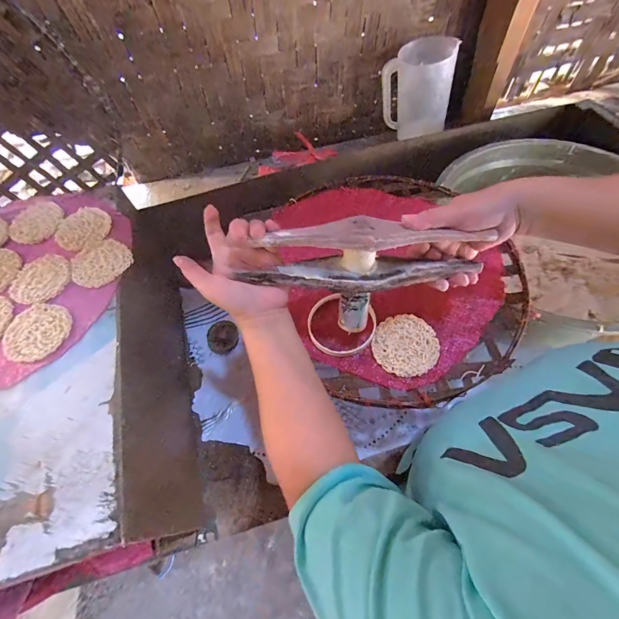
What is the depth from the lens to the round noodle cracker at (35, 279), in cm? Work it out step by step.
Edges: (8, 296), (70, 266)
Physical size across the line of sight ≈ 9.6 cm
Size in the image = √((70 - 8)² + (296 - 266)²) = 69 px
Focal length ≈ 330 px
Distance = focal length · physical size / size in the image = 330 · 9.6 / 69 = 45.9 cm
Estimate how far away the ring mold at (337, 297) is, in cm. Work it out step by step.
Edges: (307, 325), (376, 325)
Physical size across the line of sight ≈ 9.1 cm
Size in the image = 376 - 307 = 69 px
Distance = focal length · physical size / size in the image = 330 · 9.1 / 69 = 43.5 cm
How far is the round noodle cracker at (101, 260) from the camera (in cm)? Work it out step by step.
Edges: (71, 279), (131, 251)
Physical size across the line of sight ≈ 9.4 cm
Size in the image = √((131 - 71)² + (279 - 251)²) = 66 px
Distance = focal length · physical size / size in the image = 330 · 9.4 / 66 = 47.0 cm
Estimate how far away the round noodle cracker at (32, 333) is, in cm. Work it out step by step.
Edges: (3, 354), (70, 313)
Physical size across the line of sight ≈ 10.0 cm
Size in the image = √((70 - 3)² + (354 - 313)²) = 79 px
Distance = focal length · physical size / size in the image = 330 · 10.0 / 79 = 41.8 cm
